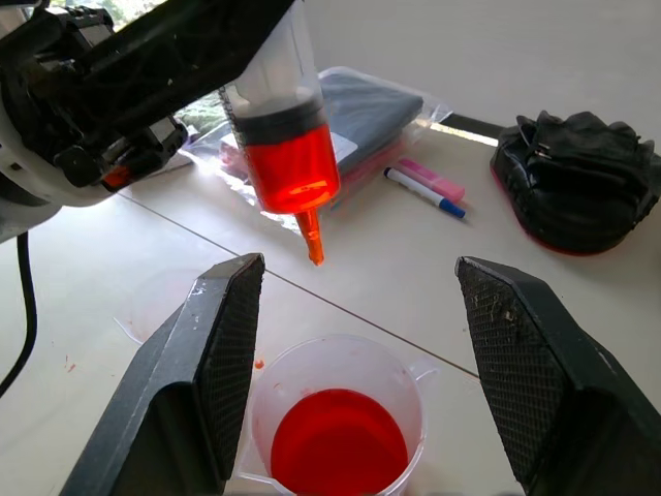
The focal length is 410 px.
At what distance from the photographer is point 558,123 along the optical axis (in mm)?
488

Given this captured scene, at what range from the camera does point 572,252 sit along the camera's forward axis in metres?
0.425

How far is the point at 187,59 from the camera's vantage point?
111 mm

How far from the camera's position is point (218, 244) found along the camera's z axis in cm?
46.0

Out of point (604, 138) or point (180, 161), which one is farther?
point (180, 161)

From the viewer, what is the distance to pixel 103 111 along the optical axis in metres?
0.121

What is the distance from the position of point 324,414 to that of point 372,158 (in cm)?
34.2

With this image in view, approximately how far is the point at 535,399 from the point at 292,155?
0.363 feet

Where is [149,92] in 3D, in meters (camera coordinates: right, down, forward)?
(-0.051, -0.045, 0.117)

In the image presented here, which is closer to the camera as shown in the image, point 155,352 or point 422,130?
point 155,352

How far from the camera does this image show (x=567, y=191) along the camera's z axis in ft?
1.365

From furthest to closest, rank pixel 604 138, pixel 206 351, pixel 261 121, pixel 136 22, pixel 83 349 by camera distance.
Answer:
pixel 604 138 → pixel 83 349 → pixel 261 121 → pixel 136 22 → pixel 206 351

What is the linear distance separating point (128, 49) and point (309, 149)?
0.064 m

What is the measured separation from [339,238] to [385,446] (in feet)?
0.807

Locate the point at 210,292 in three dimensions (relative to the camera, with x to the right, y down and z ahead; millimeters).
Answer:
(-21, 8, 74)

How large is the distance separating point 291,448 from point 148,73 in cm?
23.4

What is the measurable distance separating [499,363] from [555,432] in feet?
0.059

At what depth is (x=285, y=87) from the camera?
134mm

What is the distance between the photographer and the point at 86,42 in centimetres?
12.5

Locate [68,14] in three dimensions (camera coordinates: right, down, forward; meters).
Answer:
(-0.077, -0.070, 0.121)

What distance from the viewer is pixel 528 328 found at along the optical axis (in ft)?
0.225

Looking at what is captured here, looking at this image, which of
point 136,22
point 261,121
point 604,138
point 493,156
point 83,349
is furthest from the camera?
point 493,156

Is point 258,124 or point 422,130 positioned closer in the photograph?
point 258,124
